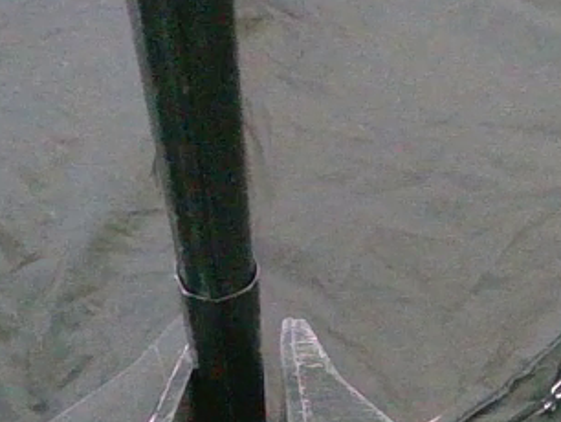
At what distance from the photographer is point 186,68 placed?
71mm

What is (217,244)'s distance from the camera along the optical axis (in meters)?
0.086

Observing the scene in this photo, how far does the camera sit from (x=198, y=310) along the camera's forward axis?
0.093m

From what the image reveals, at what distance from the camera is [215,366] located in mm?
99

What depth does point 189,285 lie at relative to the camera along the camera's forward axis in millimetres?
91

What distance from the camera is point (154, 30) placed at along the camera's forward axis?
6.9 cm

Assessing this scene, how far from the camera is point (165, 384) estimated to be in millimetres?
101

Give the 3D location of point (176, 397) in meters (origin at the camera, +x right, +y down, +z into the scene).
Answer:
(-0.014, 0.025, 0.095)

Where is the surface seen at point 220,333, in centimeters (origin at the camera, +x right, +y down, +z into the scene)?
(-0.8, 1.6, 9.5)

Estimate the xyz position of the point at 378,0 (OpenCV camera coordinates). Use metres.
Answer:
(0.057, -0.123, 0.428)

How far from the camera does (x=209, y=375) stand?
100mm

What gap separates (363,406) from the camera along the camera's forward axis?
95 mm
